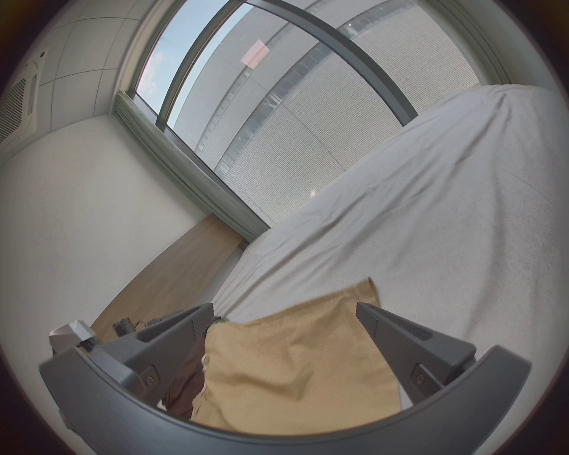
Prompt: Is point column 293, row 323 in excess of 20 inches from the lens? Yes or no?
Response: No

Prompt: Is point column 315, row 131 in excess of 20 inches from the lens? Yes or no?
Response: Yes

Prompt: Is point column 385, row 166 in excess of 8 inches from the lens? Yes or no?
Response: Yes

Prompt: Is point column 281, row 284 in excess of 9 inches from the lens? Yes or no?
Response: Yes

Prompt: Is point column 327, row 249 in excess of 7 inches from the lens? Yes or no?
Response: Yes

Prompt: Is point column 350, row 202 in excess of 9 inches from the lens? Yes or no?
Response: Yes

